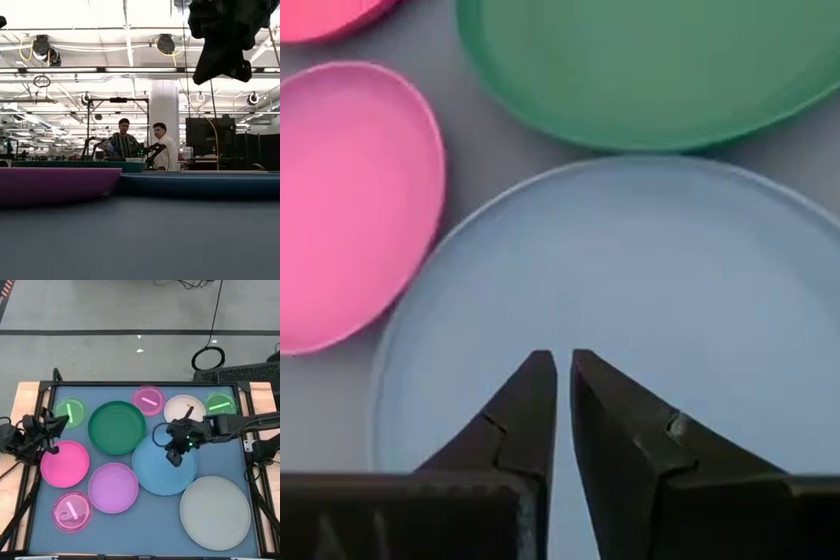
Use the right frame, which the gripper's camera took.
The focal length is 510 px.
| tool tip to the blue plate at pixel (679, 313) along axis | 12.4cm |
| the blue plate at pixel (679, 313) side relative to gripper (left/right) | right |
